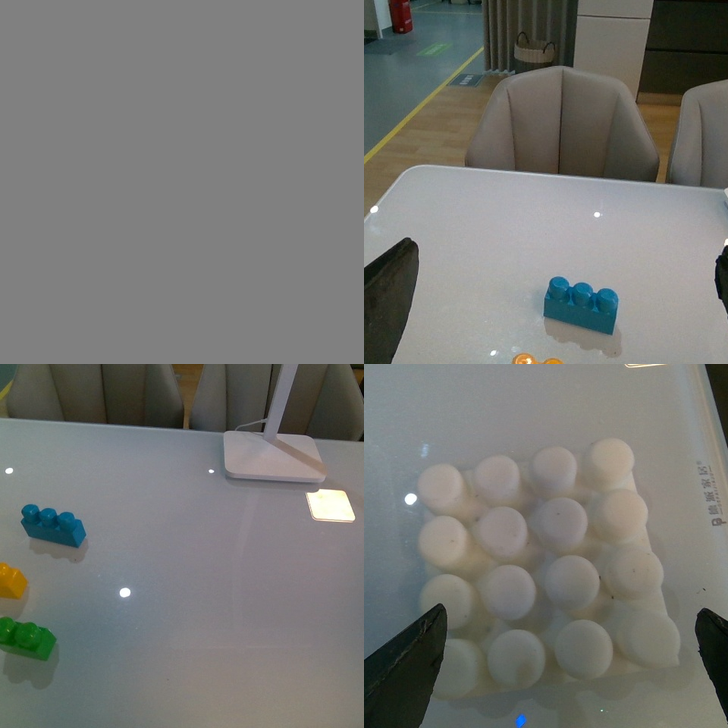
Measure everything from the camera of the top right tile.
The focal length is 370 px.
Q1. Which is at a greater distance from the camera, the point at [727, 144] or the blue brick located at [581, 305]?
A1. point at [727, 144]

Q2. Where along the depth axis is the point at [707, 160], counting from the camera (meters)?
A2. 0.870

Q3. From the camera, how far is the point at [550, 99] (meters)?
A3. 0.860

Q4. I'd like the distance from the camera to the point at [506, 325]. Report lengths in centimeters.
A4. 49.0

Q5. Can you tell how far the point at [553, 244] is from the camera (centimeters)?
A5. 63.9

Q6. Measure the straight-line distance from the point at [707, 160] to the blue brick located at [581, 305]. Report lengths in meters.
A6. 0.564

